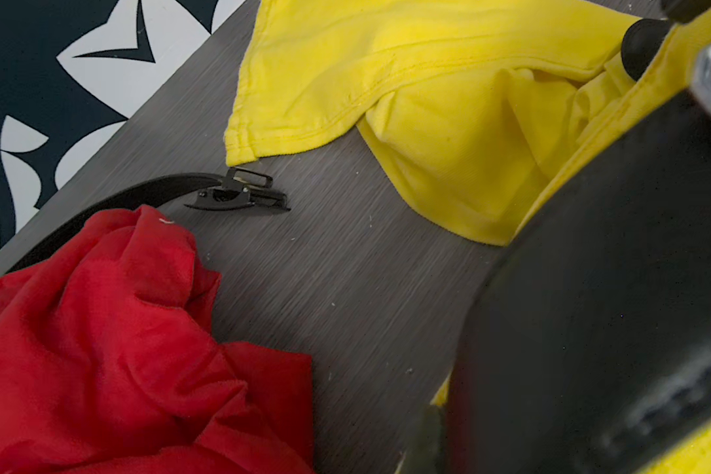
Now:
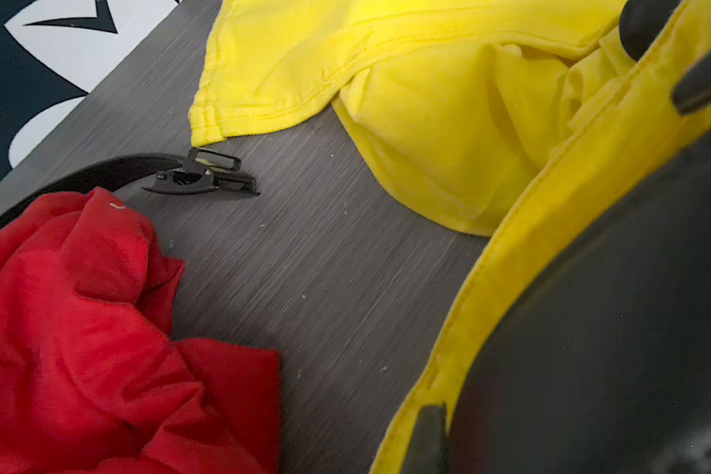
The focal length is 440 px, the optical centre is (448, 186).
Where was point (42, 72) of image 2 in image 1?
[87, 99]
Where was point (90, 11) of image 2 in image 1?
[132, 43]
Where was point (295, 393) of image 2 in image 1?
[326, 395]
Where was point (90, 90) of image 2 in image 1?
[130, 115]
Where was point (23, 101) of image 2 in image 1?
[70, 127]
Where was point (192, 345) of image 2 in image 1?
[234, 348]
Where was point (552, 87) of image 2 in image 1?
[562, 107]
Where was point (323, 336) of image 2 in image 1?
[352, 341]
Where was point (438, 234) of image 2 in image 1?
[458, 245]
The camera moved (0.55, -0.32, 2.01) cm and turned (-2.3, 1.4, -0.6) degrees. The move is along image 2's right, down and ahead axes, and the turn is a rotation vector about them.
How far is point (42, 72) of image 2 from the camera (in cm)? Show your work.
Match in image 1: (87, 99)
Lens distortion: small, but non-square pixels can throw off triangulation
Estimated depth: about 40.9 cm
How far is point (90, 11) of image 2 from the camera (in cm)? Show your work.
Match in image 1: (132, 43)
Lens distortion: small, but non-square pixels can throw off triangulation
Estimated depth: about 41.5 cm
